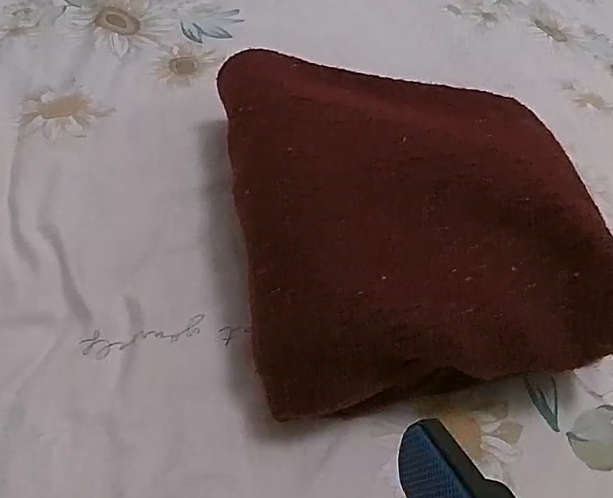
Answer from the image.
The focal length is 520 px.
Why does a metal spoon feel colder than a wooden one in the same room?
Metal conducts heat away from your hand faster than wood does, so it feels colder even at the same temperature.

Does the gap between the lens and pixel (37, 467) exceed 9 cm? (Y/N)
Y.

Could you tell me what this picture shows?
A folded dark red piece of cloth lies on a pale fabric with a flower print and some script lettering, with a blue-padded gripper finger visible at the bottom edge.

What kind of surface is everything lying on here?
A pale, flower-print fabric cover

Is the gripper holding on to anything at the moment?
No, the gripper doesn't appear to be holding anything.

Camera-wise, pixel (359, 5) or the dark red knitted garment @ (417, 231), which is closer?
The dark red knitted garment @ (417, 231) is in front.

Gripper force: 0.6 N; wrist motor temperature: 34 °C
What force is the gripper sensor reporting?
The gripper force sensor reports 0.6 N.

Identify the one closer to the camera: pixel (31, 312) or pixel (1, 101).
Going with pixel (31, 312).

